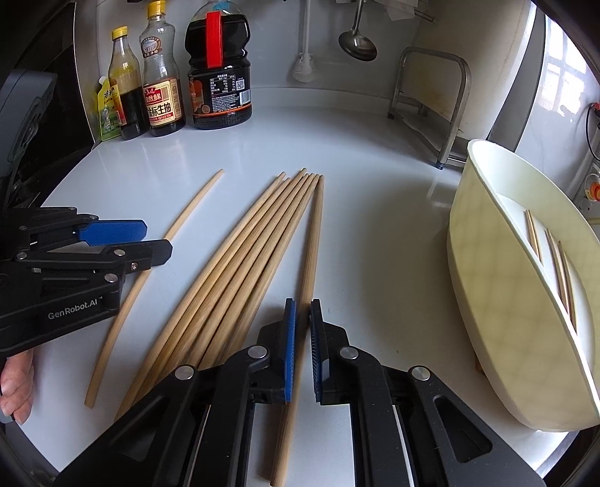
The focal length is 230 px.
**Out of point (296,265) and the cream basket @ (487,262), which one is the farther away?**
Point (296,265).

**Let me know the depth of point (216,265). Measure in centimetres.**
Around 14.5 centimeters.

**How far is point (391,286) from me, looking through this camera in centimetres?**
Around 14.4 centimeters.

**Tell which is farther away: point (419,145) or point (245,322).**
Point (419,145).

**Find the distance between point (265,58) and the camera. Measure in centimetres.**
Around 31.6 centimeters.

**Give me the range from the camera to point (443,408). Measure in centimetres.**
Around 5.2 centimeters.

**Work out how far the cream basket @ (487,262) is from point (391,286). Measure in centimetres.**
Around 6.8 centimeters.

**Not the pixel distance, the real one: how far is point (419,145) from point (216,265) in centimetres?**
Around 35.3 centimeters.

